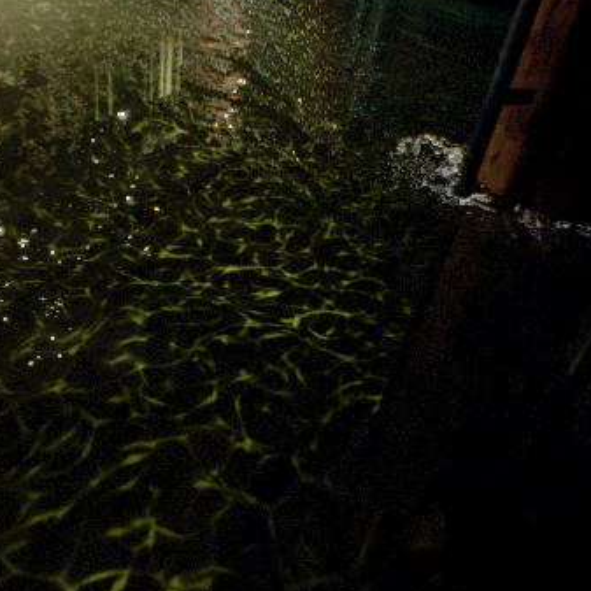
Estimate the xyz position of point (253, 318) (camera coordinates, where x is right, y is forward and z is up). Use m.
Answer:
(-0.68, 8.82, -0.36)

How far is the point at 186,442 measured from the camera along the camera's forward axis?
6.75m

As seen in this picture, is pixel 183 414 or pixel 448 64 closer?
pixel 183 414

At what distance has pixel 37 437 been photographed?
21.1 ft

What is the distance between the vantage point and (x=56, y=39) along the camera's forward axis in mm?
10246

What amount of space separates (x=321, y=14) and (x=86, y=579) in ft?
55.6

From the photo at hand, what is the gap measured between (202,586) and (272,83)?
16.5 m

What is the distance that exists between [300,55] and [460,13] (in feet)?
16.3

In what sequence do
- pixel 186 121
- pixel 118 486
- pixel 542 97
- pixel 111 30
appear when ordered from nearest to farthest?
pixel 542 97 < pixel 118 486 < pixel 111 30 < pixel 186 121

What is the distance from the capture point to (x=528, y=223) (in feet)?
11.1

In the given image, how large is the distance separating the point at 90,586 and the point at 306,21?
17049mm

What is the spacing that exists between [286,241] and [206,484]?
6.07m

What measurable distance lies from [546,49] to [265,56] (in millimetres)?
17330

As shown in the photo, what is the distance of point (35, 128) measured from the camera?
34.4ft

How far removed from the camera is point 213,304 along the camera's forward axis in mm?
8932

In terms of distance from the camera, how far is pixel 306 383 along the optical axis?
25.4 feet

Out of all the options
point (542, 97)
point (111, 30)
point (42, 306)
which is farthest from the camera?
point (111, 30)

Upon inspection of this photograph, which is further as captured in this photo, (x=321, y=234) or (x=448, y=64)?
(x=448, y=64)

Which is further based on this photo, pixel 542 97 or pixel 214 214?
pixel 214 214

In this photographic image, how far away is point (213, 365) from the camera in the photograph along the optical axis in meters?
7.82

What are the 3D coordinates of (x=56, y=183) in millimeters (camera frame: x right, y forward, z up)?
(-4539, 10412, 2126)

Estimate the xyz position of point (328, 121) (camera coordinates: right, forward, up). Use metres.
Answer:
(0.99, 17.38, 5.37)

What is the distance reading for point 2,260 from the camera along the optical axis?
28.1ft
